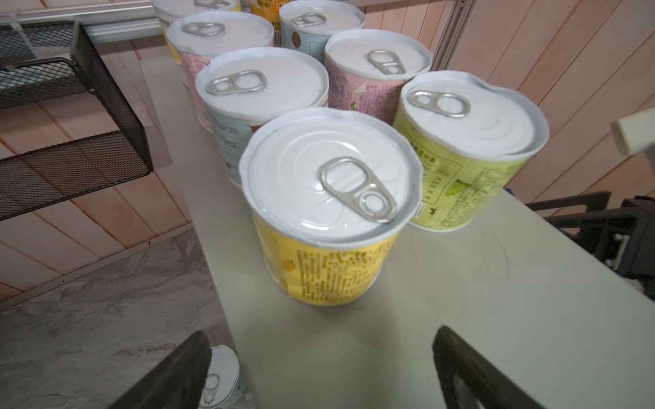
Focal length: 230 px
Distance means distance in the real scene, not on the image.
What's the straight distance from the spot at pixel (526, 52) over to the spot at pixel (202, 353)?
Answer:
Approx. 77.4 cm
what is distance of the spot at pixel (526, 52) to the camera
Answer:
Approx. 52.0 cm
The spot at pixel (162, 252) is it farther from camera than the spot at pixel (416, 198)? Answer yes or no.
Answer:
Yes
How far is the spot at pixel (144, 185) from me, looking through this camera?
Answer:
Approx. 46.7 cm
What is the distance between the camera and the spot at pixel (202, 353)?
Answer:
Approx. 8.9 cm
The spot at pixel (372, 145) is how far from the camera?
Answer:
Approx. 10.6 cm
